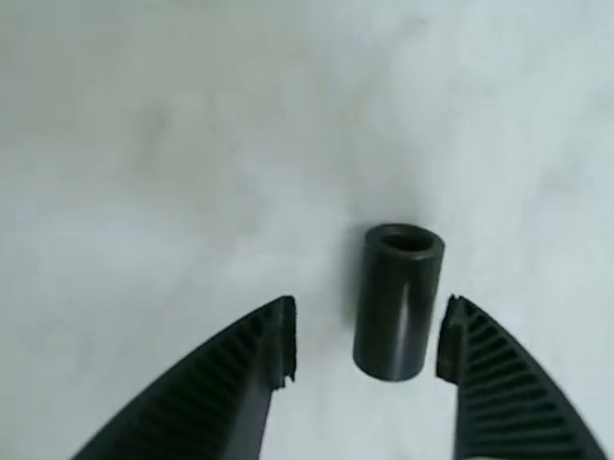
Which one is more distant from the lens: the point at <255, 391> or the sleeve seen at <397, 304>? the sleeve seen at <397, 304>
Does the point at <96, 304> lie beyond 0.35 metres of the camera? no
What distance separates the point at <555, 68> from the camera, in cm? 13.0 centimetres
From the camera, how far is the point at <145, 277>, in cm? 15.6 centimetres
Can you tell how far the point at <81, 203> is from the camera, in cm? 14.8 centimetres
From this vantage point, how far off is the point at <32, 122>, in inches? 5.5 inches
